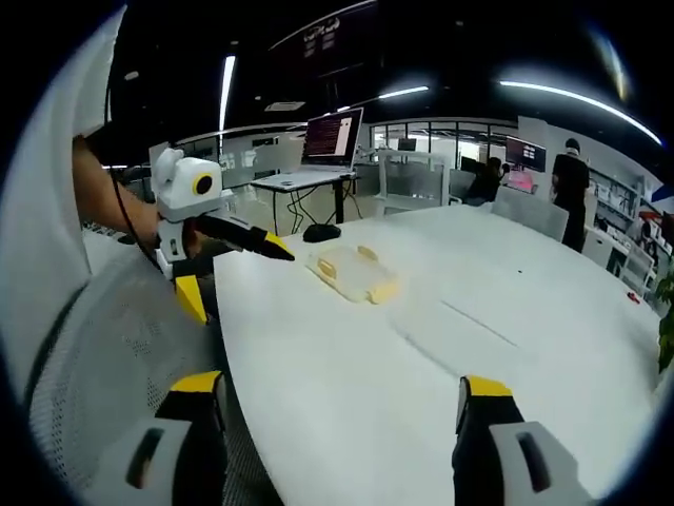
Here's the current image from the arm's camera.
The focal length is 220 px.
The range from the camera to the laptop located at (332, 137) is 71 centimetres.
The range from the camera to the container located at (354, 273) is 41 centimetres.
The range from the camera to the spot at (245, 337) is 28 centimetres.
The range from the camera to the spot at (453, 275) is 39 centimetres.
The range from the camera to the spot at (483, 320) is 28 centimetres.
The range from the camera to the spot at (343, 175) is 65 centimetres.
